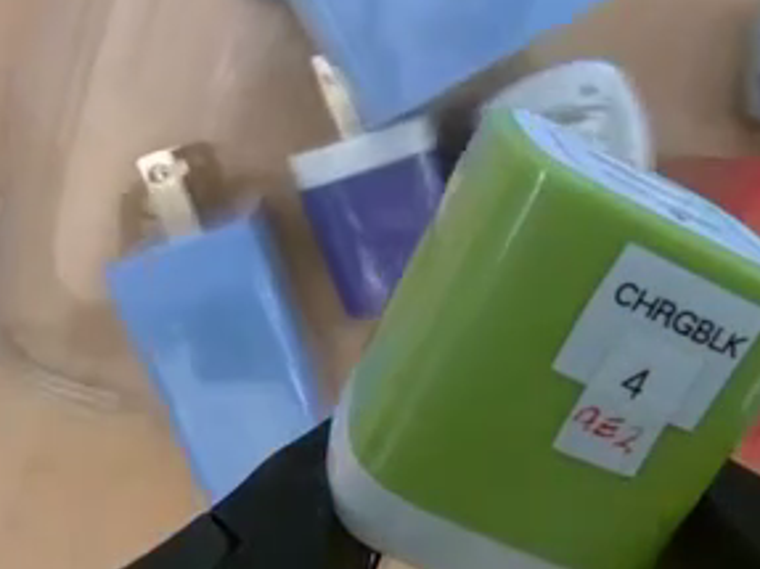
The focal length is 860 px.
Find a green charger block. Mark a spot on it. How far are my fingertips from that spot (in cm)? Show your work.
Where the fingertips would meet: pixel (490, 447), depth ≈ 11.0 cm
Green charger block: pixel (599, 326), depth ≈ 7.1 cm
Ahead = object depth - fingertip depth = 7.1 - 11.0 = -3.9 cm
Right of the fingertips ≈ 0.5 cm
Down from the fingertips ≈ -1.7 cm
Distance = sqrt(ahead^2 + right^2 + down^2) = sqrt((-3.9)^2 + 0.5^2 + (-1.7)^2) = 4.3 cm
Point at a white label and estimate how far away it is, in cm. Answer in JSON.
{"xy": [658, 303], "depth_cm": 7.0}
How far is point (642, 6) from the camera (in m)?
0.196
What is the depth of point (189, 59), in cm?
18.6
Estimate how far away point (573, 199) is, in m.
0.067
